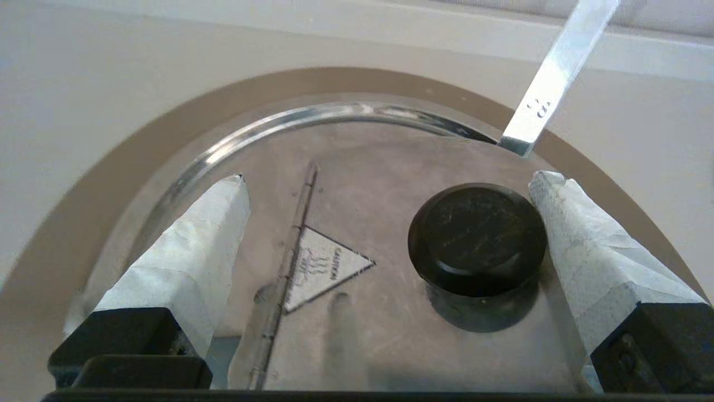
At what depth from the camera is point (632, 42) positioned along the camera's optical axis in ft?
0.975

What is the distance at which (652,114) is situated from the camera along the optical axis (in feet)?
0.920

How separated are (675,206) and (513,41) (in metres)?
0.168

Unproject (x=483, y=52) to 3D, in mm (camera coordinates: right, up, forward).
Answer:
(104, 127, 299)

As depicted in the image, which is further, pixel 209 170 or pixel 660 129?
pixel 660 129

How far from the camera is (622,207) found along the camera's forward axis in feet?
0.710

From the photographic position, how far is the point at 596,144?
0.833 feet

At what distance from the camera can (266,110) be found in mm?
213

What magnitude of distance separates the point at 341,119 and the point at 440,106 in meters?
0.070

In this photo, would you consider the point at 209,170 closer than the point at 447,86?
Yes

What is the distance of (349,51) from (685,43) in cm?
27.8

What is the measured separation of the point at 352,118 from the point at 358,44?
98 mm

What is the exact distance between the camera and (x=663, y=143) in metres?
0.261

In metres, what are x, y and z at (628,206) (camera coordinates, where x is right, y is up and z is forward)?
(0.163, 0.000, 0.217)

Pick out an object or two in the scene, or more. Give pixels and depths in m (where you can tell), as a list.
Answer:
- rod (552,84)
- lid (357,168)
- well (140,145): 0.190 m
- black knob (477,239)

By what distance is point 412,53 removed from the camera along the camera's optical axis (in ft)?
0.949

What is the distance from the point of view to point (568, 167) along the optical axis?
0.738 ft

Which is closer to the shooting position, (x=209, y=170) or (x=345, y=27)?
(x=209, y=170)
